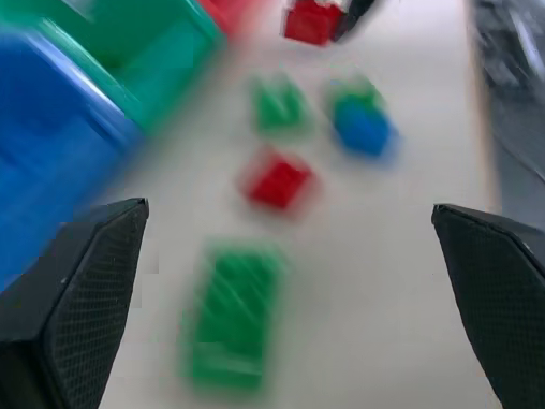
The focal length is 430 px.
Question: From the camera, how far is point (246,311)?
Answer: Close to 184 millimetres.

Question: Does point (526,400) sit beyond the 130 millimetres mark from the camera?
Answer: Nope.

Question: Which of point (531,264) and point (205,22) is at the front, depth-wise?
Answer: Point (531,264) is nearer the lens.

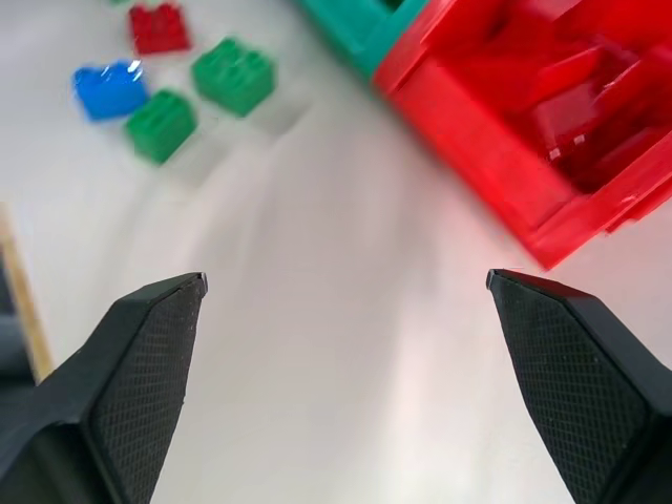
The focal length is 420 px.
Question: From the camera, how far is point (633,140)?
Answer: Close to 189 millimetres.

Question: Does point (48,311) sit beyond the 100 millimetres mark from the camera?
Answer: Yep.

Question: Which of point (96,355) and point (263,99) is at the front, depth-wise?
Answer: Point (96,355) is nearer the lens.

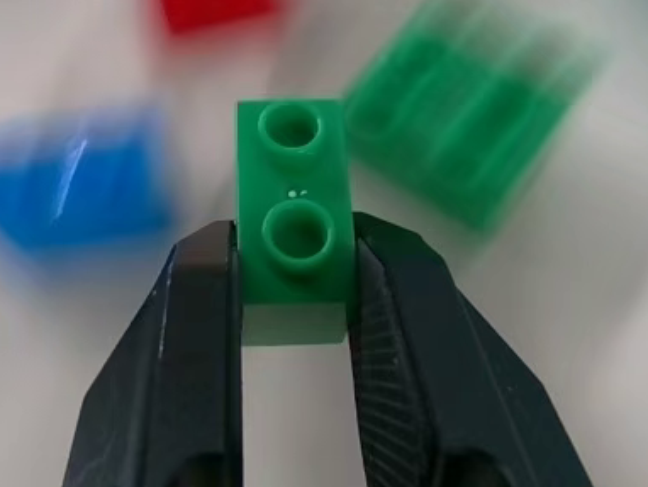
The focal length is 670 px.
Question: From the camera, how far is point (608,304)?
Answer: Close to 128 millimetres.

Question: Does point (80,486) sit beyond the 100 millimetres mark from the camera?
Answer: Nope.

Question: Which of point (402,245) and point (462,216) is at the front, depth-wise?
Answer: Point (402,245) is nearer the lens.

